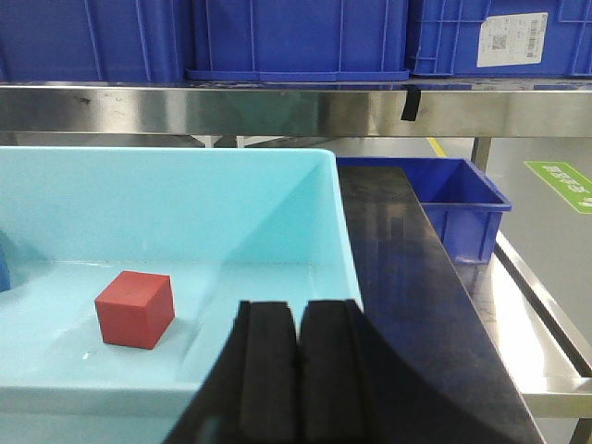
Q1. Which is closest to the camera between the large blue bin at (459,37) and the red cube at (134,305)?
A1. The red cube

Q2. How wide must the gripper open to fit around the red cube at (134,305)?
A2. 5.1 centimetres

